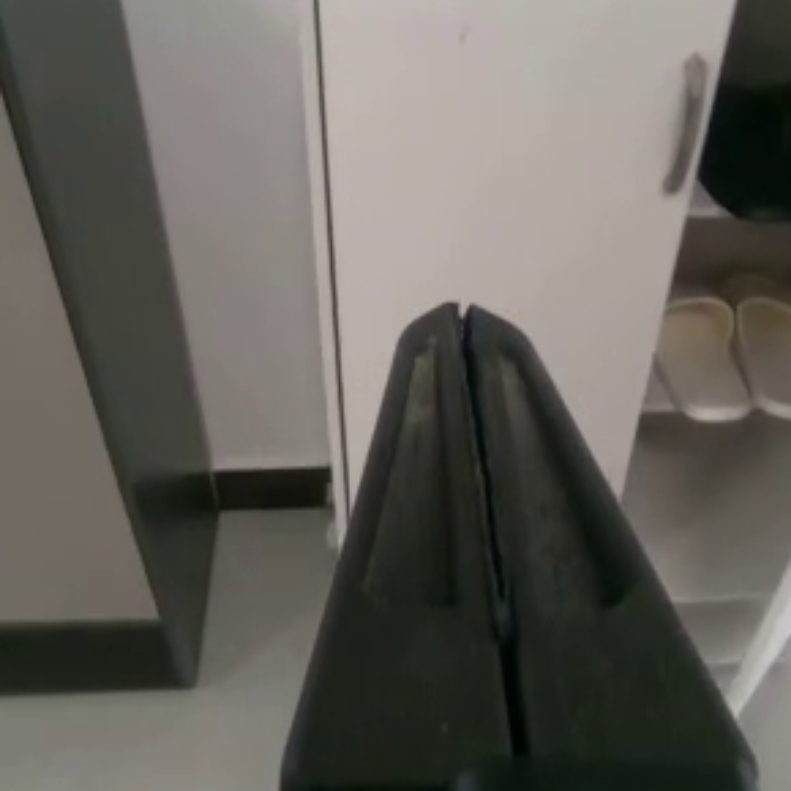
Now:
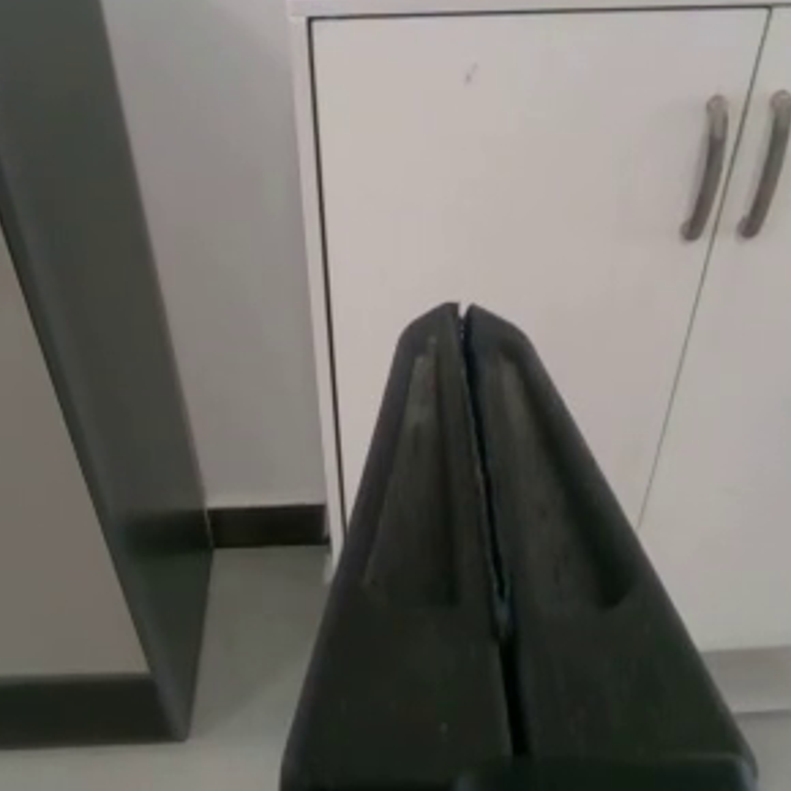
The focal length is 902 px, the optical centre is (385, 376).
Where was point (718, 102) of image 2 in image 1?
[696, 61]
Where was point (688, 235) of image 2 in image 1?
[669, 189]
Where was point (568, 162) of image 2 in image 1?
[555, 119]
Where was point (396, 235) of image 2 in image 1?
[395, 189]
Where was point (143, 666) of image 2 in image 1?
[154, 614]
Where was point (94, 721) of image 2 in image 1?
[104, 669]
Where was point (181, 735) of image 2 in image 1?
[189, 682]
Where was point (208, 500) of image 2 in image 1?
[214, 462]
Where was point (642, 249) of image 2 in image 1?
[623, 206]
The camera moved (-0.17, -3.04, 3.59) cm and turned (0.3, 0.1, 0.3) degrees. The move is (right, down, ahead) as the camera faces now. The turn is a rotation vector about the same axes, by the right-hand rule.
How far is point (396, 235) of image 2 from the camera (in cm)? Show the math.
Same point in image 1: (395, 189)
Lens distortion: small
Without the rotation = (395, 189) rotated by (-0.3, -0.1, -0.3) degrees = (392, 194)
Parallax in y = 194 - 235 = -41 px
Pixels from centre = 194 - 376 = -182 px
Depth = (focal length * move down - pixels from centre * move ahead) / parallax = (902 * (-3.04) - (-182) * 3.59) / (-41) = (-2742.08 - (-653.38)) / (-41) = -2088.7 / (-41) = 50.9 cm
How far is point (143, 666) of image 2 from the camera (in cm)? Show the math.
Same point in image 1: (154, 614)
Lens distortion: small
Without the rotation = (154, 614) rotated by (-0.3, -0.1, -0.3) degrees = (153, 620)
Parallax in y = 620 - 666 = -46 px
Pixels from centre = 620 - 376 = 244 px
Depth = (focal length * move down - pixels from centre * move ahead) / parallax = (902 * (-3.04) - 244 * 3.59) / (-46) = (-2742.08 - 875.96) / (-46) = -3618.04 / (-46) = 78.7 cm
